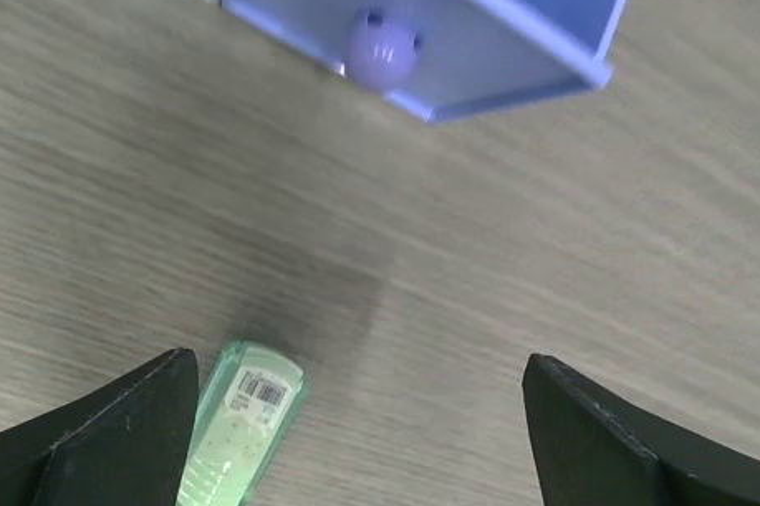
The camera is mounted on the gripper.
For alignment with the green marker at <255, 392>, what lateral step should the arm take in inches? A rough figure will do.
1 left
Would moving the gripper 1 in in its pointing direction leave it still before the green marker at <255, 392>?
no
